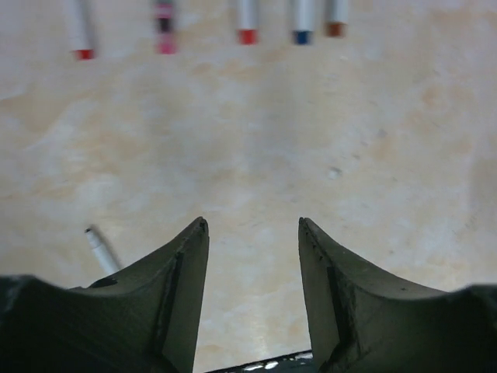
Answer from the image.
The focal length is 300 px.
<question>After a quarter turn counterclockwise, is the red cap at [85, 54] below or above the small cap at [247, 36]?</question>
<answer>Below.</answer>
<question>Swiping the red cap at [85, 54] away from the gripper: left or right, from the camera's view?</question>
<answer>Left.</answer>
